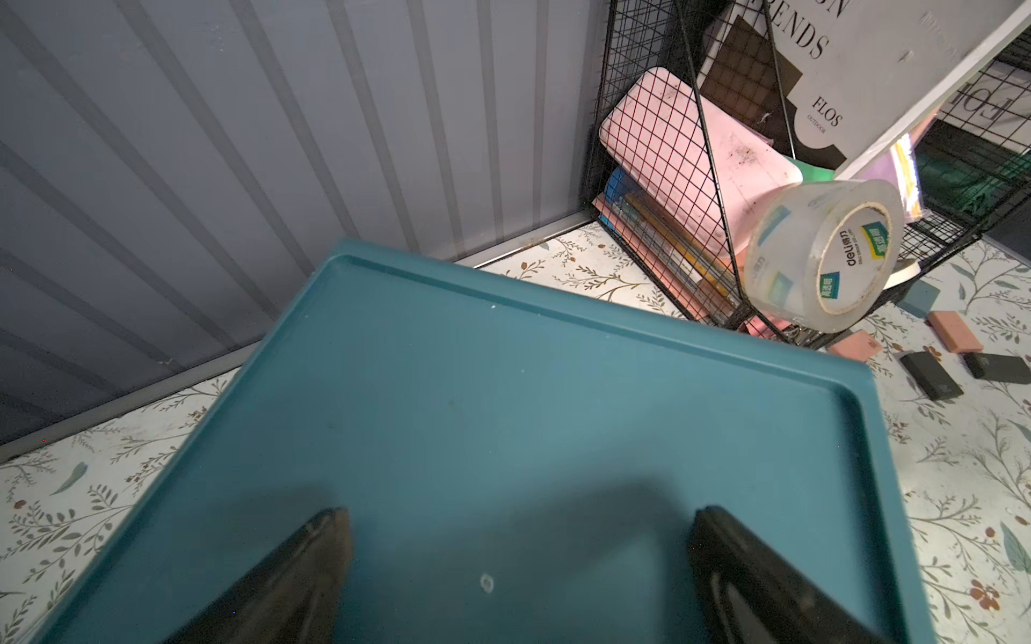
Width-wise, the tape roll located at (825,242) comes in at 11.5 cm.
